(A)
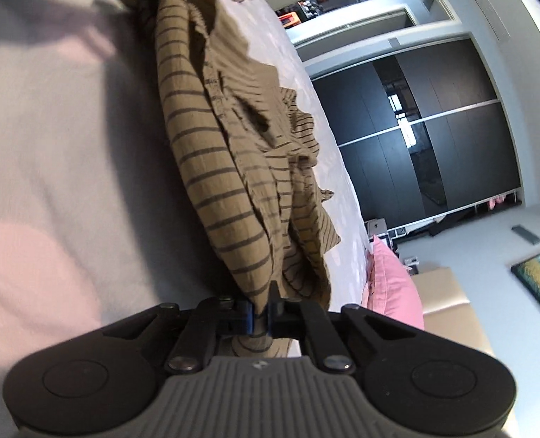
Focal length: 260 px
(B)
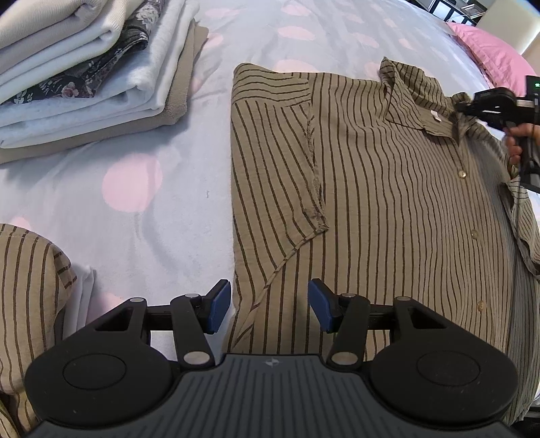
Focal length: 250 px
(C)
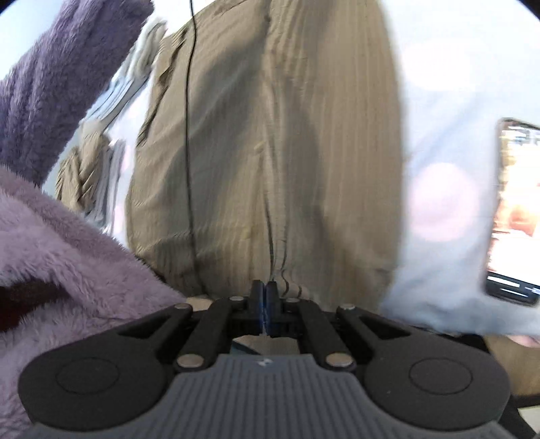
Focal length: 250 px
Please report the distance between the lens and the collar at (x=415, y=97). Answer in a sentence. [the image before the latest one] The photo places the collar at (x=415, y=97) at a depth of 333 millimetres.
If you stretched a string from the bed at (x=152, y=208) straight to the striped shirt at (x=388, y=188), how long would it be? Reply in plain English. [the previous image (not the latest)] Straight-line distance, the bed at (x=152, y=208) to the striped shirt at (x=388, y=188): 244 millimetres.
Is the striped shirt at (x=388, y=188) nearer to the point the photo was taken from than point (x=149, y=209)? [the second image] nope
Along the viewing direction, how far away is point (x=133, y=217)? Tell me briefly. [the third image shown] The camera is separated from point (x=133, y=217) by 471 millimetres.
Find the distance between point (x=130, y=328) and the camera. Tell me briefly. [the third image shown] The z-distance from the camera to point (x=130, y=328) is 66 millimetres.
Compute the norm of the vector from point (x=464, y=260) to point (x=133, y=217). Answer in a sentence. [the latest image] The direct distance between point (x=464, y=260) and point (x=133, y=217) works out to 548 millimetres.
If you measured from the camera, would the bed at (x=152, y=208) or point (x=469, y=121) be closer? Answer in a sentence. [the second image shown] Between point (x=469, y=121) and the bed at (x=152, y=208), the nearer to the camera turns out to be the bed at (x=152, y=208).
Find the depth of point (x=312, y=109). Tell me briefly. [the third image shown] Point (x=312, y=109) has a depth from the camera of 271 millimetres.
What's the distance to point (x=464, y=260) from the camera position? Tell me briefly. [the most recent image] The distance between the lens and point (x=464, y=260) is 192 millimetres.
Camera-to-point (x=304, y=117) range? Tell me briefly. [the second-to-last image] The camera depth at point (x=304, y=117) is 263 millimetres.
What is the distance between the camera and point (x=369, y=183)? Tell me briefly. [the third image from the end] The range from the camera to point (x=369, y=183) is 2030 millimetres.
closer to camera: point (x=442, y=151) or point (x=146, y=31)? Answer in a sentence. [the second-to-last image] Between point (x=442, y=151) and point (x=146, y=31), the one closer to the camera is point (x=146, y=31).
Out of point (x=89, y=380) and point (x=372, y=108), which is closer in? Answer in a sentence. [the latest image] Of point (x=89, y=380) and point (x=372, y=108), the lower depth value goes to point (x=89, y=380).
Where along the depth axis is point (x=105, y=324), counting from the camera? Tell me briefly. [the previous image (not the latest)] The depth of point (x=105, y=324) is 67 millimetres.
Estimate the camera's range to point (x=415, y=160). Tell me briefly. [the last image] Point (x=415, y=160) sits 218 millimetres from the camera.
